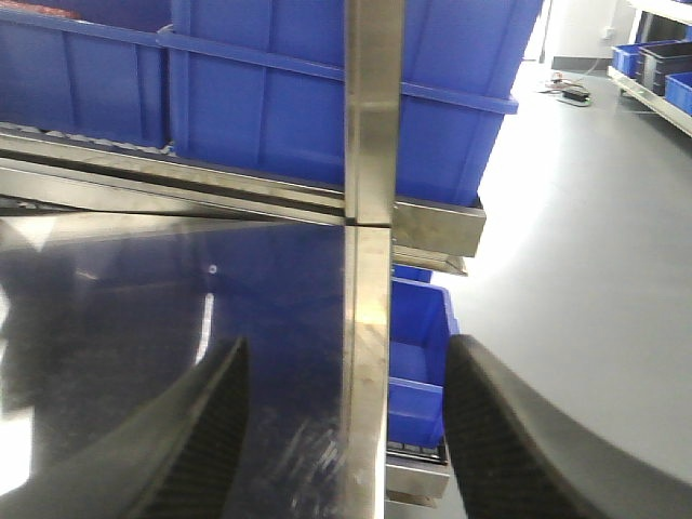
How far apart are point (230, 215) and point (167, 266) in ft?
0.456

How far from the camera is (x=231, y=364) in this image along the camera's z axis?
4.04 inches

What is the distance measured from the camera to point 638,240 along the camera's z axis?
7.485ft

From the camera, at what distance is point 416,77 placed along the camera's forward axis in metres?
0.697

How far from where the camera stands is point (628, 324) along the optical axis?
180.5cm

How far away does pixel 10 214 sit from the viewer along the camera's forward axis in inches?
27.60

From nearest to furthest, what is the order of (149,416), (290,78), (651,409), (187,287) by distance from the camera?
(149,416) → (187,287) → (290,78) → (651,409)

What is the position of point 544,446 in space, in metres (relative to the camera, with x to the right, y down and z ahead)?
(0.028, 0.029, 0.076)

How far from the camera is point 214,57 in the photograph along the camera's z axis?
69.9 cm

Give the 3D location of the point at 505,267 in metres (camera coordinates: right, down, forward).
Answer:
(0.595, 0.094, 2.026)

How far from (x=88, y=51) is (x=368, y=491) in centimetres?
68.7

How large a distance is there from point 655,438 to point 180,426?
1.669 meters

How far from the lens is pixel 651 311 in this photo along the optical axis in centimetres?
188.2

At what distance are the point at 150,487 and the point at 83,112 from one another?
85.2 cm

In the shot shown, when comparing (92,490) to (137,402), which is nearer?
(92,490)

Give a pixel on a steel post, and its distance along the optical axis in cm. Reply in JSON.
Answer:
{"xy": [368, 109], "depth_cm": 62.3}

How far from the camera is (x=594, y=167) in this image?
9.676ft

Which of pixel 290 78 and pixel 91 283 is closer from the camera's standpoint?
pixel 91 283
